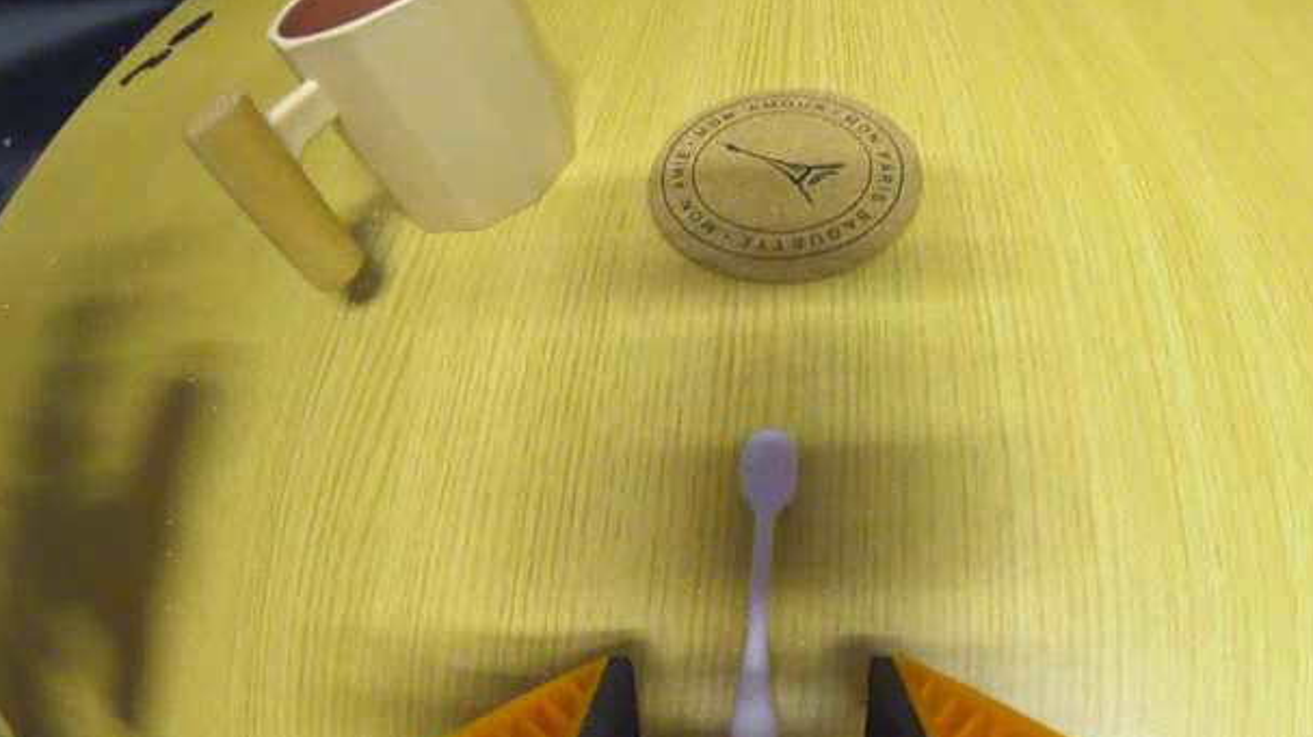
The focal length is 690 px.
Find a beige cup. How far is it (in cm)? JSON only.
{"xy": [405, 37], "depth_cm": 16.2}
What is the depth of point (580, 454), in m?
0.195
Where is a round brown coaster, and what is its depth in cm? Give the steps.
Position in the image: (790, 167)
Edges: (652, 186), (920, 186)
Size in the image = 920 - 652 = 268 px
Real size ~ 9.6 cm
Distance from the camera = focal length * real size / size in the image = 690 * 9.6 / 268 = 24.7 cm
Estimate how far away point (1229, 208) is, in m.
0.202
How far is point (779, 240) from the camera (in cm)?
22.2
